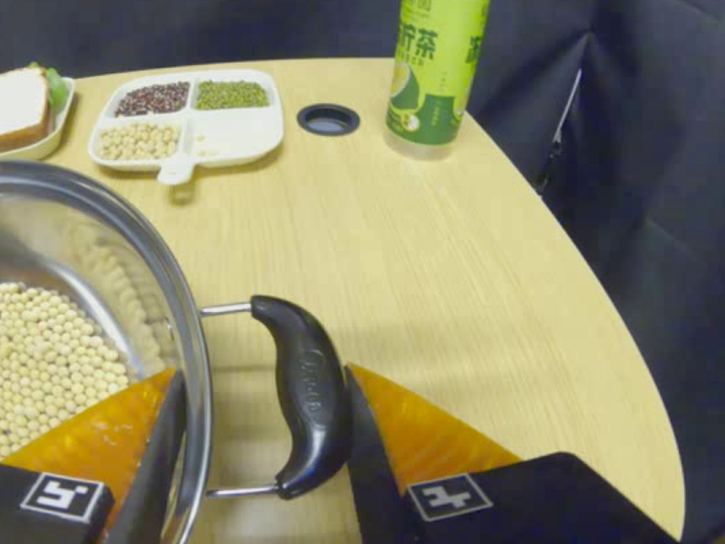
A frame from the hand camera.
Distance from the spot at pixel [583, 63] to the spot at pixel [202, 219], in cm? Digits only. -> 74.3
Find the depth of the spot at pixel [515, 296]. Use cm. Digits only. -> 25.0
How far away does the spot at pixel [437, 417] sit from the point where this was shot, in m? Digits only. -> 0.120
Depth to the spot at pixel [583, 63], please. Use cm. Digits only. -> 63.9
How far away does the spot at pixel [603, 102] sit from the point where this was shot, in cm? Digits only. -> 63.0
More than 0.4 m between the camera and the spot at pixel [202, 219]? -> no
